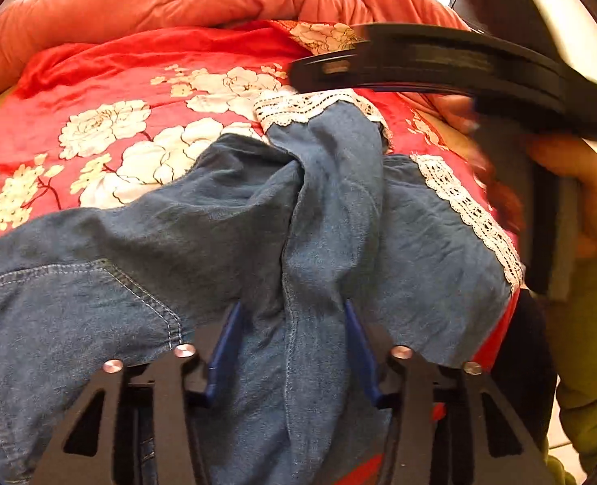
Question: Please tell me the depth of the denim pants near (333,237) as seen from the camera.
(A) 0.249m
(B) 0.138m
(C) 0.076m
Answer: B

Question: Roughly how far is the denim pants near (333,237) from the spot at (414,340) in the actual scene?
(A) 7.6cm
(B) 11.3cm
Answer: A

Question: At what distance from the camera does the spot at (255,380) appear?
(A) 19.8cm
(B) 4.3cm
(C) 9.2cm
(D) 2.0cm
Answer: C

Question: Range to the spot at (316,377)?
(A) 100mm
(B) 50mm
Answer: A

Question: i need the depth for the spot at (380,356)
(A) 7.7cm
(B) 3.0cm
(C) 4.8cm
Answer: A

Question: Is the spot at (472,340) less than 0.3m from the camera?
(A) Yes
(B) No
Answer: A

